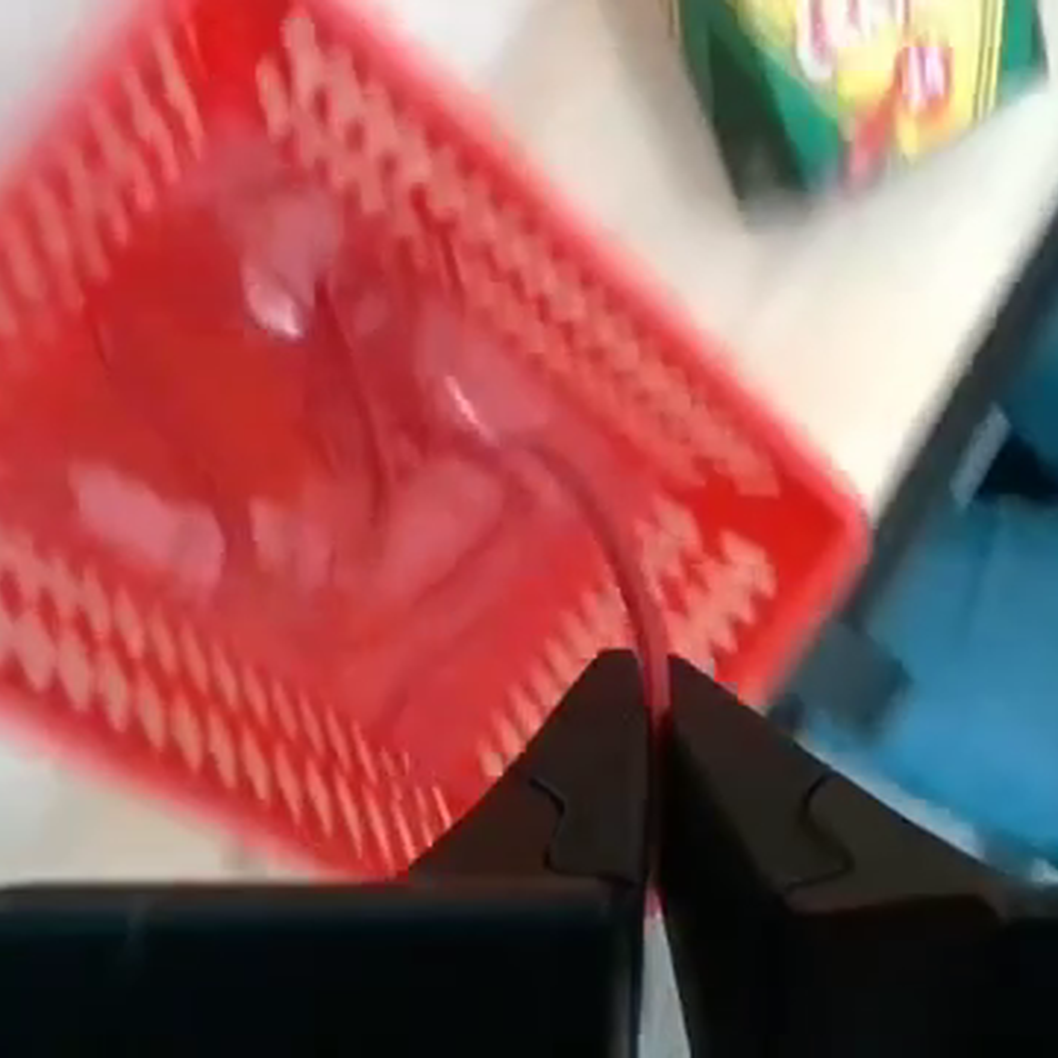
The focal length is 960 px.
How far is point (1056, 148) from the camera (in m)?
0.25
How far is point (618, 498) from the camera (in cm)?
22.4
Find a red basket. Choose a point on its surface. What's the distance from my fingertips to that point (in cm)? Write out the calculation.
Where the fingertips would meet: pixel (645, 704), depth ≈ 11.0 cm
Red basket: pixel (116, 501), depth ≈ 18.4 cm
Forward = object depth − fingertip depth = 18.4 − 11.0 = 7.4 cm
Right of the fingertips ≈ -9.6 cm
Down from the fingertips ≈ -2.6 cm
Straight-line distance = √(forward² + right² + down²) = √(7.4² + (-9.6)² + (-2.6)²) = 12.4 cm
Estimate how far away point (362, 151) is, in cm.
16.1
